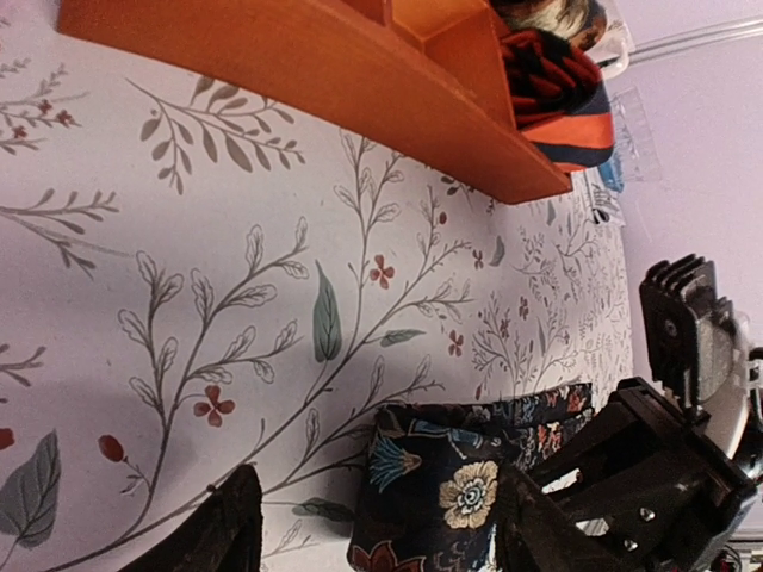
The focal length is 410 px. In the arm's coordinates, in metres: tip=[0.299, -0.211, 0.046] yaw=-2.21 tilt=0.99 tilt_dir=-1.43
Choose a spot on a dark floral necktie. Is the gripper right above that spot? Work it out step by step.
Dark floral necktie: pixel (436, 496)
Going straight down, the gripper lands at: (282, 455)
Error right in the picture ≈ 0.025 m
Error up in the picture ≈ -0.010 m
Picture right, in the arm's axes = (cos(yaw), sin(yaw)) = (cos(-2.21), sin(-2.21)) = (-0.597, -0.803)
Picture up, in the arm's axes = (-sin(yaw), cos(yaw)) = (0.803, -0.597)
Move = error right × picture right + error up × picture up = 0.025 × (-0.597, -0.803) + (-0.010) × (0.803, -0.597) = (-0.023, -0.014) m
New position = tip + move = (0.299, -0.211) + (-0.023, -0.014) = (0.276, -0.225) m
Distance to move = √((-0.023)² + (-0.014)²) = 0.027 m
Lined up (within 0.02 m)? 0.027 ≥ 0.02, so no
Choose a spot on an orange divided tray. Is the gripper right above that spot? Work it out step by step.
Orange divided tray: pixel (297, 84)
Going straight down, the gripper lands at: (282, 455)
Error right in the picture ≈ -0.010 m (as if seen from straight overhead; perspective puts the point's pixel right of the landing spot)
Error up in the picture ≈ 0.123 m
Picture right, in the arm's axes = (cos(yaw), sin(yaw)) = (cos(-2.21), sin(-2.21)) = (-0.597, -0.803)
Picture up, in the arm's axes = (-sin(yaw), cos(yaw)) = (0.803, -0.597)
Move = error right × picture right + error up × picture up = -0.010 × (-0.597, -0.803) + 0.123 × (0.803, -0.597) = (0.105, -0.065) m
New position = tip + move = (0.299, -0.211) + (0.105, -0.065) = (0.404, -0.276) m
Distance to move = √(0.105² + (-0.065)²) = 0.123 m
Lined up (within 0.02 m)? 0.123 ≥ 0.02, so no
